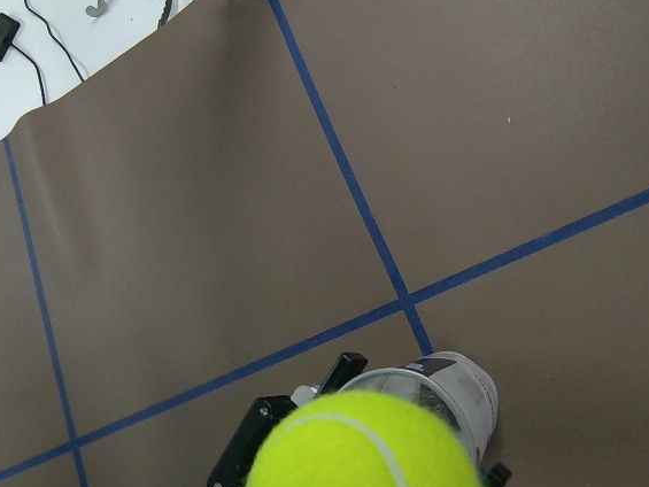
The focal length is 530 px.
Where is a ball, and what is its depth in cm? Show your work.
Position in the image: (356, 450)
Opposite edges: (259, 450), (464, 450)
Span in pixels = 464 − 259 = 205 px
Physical span ≈ 6.2 cm
Depth = focal length × physical span ÷ span in pixels = 530 × 6.2 ÷ 205 = 16.0 cm
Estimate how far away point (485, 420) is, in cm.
35.2
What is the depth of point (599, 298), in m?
0.408
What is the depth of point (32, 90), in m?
0.834
